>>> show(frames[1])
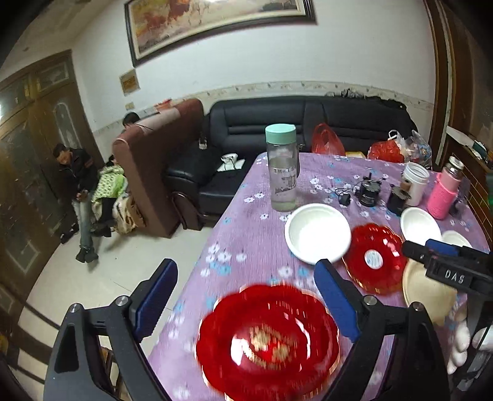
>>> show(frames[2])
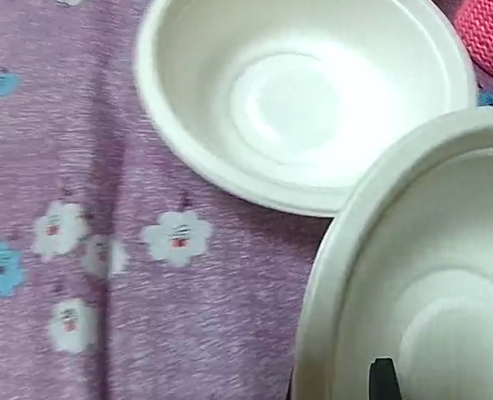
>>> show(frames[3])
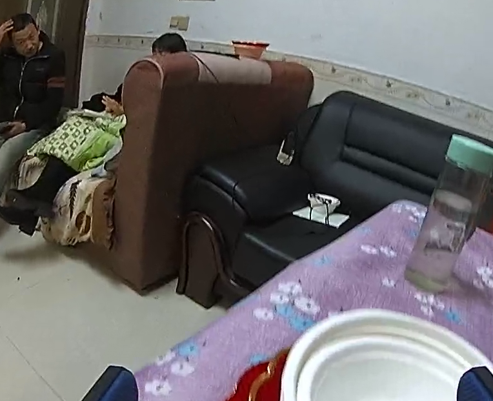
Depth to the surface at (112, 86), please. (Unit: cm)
292.8 centimetres
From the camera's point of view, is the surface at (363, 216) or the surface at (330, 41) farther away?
the surface at (330, 41)
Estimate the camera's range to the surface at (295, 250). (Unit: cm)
128.3 centimetres
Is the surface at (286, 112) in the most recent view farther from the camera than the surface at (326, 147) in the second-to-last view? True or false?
true
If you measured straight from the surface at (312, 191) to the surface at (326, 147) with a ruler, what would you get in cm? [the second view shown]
5.5 centimetres
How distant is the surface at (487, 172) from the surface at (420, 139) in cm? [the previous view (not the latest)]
4.0 centimetres
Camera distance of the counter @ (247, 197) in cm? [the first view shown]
53.0 centimetres
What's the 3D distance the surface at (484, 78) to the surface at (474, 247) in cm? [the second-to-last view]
15.4 centimetres
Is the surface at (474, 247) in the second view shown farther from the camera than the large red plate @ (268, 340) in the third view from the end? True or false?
false
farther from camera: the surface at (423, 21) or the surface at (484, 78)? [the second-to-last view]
the surface at (484, 78)
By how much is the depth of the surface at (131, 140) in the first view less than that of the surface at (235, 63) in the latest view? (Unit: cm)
51.1 centimetres
